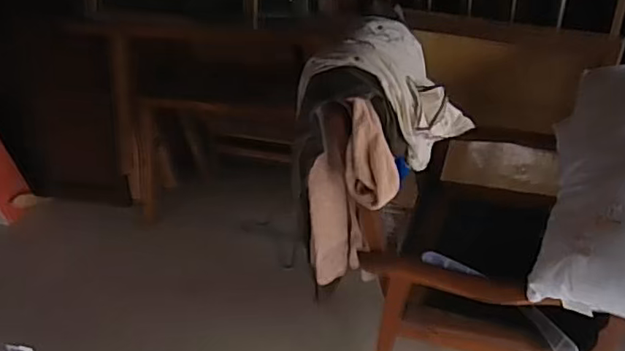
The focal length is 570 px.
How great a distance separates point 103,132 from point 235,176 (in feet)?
1.922

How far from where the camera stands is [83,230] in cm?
239.0

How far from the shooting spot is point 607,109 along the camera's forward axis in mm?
1320

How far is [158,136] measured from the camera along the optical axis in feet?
7.209

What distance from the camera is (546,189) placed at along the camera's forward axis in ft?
5.779

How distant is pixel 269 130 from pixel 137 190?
56.3 centimetres

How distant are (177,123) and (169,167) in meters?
0.182

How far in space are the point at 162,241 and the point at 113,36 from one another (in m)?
0.851

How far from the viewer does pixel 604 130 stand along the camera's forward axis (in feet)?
4.333

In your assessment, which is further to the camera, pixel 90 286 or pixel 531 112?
pixel 90 286

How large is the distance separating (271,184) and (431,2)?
833mm

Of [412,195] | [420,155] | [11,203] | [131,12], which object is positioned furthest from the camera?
[11,203]

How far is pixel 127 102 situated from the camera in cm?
199.8

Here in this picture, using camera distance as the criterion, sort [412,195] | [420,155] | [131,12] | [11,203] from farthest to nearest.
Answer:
1. [11,203]
2. [131,12]
3. [412,195]
4. [420,155]

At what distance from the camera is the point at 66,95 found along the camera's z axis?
2.374m

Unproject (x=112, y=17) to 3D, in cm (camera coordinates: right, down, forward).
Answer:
(-63.0, -49.8, 184.5)

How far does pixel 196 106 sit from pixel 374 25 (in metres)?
1.113

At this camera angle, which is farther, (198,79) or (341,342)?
(198,79)

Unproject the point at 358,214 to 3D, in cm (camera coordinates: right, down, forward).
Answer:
(10.7, 9.0, 129.5)

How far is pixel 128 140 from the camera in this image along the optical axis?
2.062 meters

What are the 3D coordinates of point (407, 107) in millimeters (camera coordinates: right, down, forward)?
(177, -125, 1053)

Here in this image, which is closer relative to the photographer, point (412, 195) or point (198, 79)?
point (412, 195)

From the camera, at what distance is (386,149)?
1039 mm
